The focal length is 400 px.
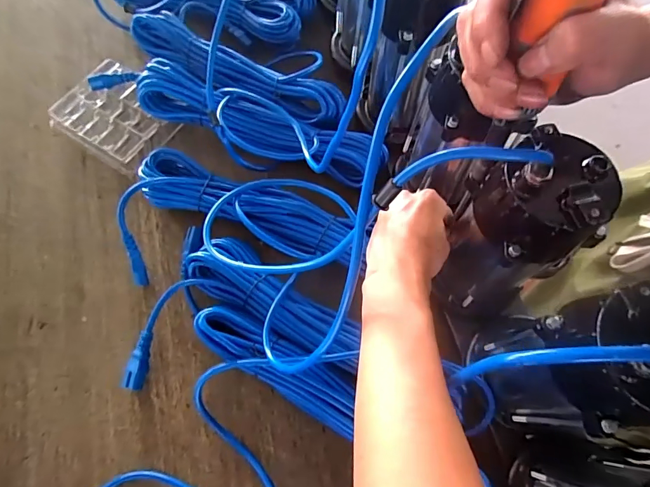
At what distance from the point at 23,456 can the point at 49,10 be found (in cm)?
72.2

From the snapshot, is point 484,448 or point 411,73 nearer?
point 411,73

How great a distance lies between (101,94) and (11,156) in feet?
0.52

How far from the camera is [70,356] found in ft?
1.60

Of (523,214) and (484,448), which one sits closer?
(523,214)

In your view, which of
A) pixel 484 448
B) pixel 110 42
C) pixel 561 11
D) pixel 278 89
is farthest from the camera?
pixel 110 42

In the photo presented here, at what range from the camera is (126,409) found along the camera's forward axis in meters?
0.46

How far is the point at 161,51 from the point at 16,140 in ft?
0.83

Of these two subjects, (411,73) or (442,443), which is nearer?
(442,443)

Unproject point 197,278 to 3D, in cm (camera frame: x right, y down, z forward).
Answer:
(-15.0, 4.2, 47.8)

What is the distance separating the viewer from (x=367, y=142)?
541mm

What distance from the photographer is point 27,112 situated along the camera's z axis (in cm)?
62.4

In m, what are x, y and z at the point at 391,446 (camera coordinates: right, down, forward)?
(0.035, 0.106, 0.210)

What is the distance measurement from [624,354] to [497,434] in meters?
0.28

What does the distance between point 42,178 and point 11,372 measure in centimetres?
27.0

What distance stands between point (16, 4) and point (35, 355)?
2.089 feet

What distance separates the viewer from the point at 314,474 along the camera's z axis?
0.43m

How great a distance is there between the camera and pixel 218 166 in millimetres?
625

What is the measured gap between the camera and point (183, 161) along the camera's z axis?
1.780 feet

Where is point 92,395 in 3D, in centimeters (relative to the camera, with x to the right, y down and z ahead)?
(-26.8, 17.6, 47.0)

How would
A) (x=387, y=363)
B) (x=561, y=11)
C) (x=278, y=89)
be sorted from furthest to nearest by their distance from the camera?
1. (x=278, y=89)
2. (x=387, y=363)
3. (x=561, y=11)

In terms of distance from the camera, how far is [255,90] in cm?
58.1

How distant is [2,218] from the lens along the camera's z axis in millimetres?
561
